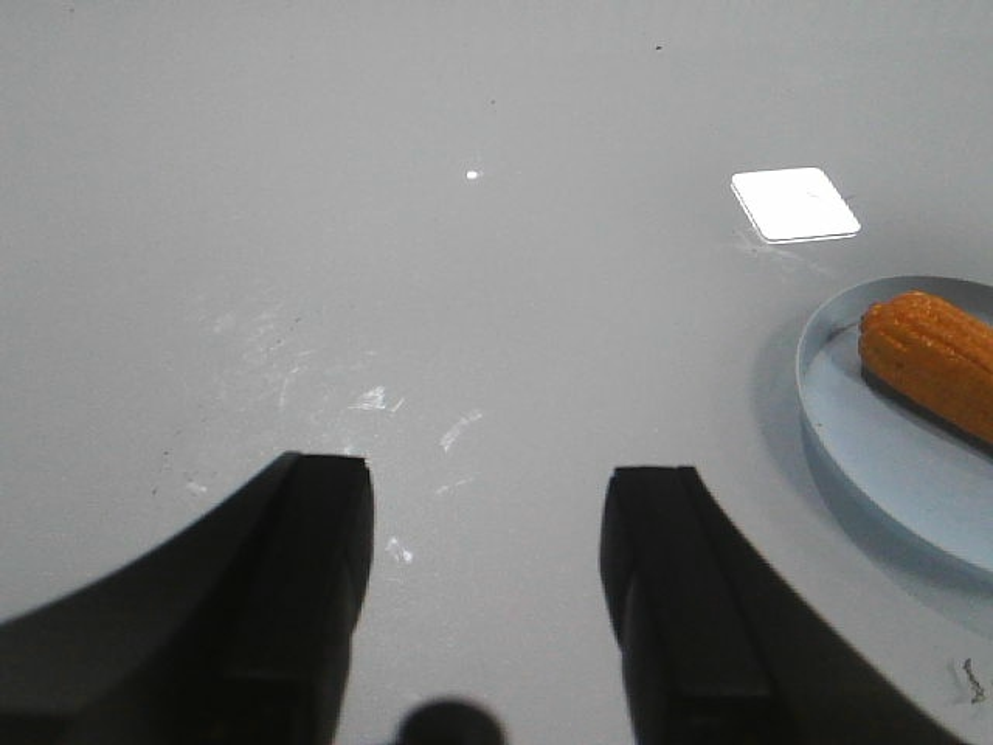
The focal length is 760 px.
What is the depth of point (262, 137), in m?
0.55
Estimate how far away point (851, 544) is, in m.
0.34
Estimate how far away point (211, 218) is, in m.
0.48
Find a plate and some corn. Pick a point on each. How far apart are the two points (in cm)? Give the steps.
Plate: at (928, 480), depth ≈ 36.6 cm
Corn: at (922, 345), depth ≈ 37.8 cm
Offset across the image ≈ 6.4 cm
Depth offset = 37.8 - 36.6 = 1.2 cm
Total distance = √(offset across the image² + depth offset²) = √(6.4² + 1.2²) = 6.5 cm
